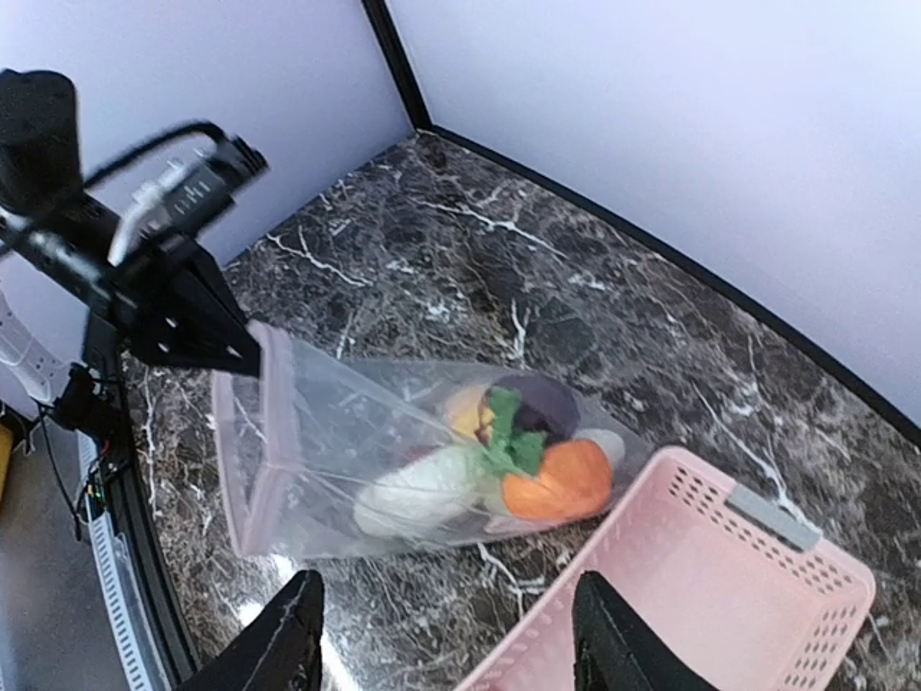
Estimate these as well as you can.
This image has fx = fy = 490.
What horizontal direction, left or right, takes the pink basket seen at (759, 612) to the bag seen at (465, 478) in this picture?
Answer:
left
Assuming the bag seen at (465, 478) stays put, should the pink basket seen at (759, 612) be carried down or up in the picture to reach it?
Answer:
up
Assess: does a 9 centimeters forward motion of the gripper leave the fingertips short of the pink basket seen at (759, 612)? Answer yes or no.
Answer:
yes
